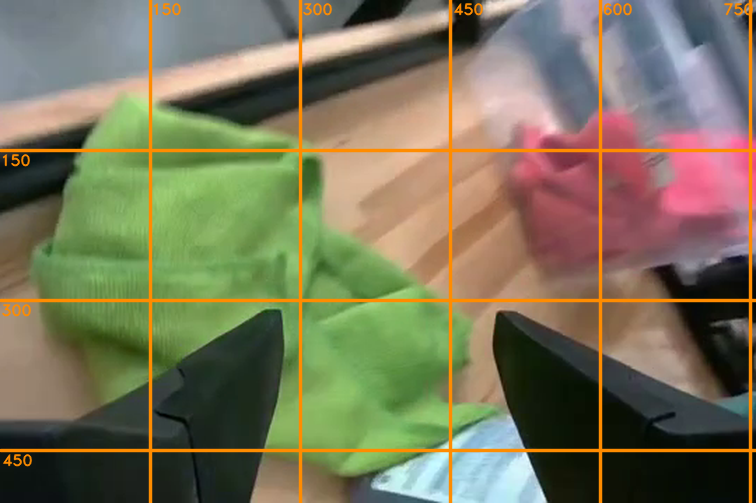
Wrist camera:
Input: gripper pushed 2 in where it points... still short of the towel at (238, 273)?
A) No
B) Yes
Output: B
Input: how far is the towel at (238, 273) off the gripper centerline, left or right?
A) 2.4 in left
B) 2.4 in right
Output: A
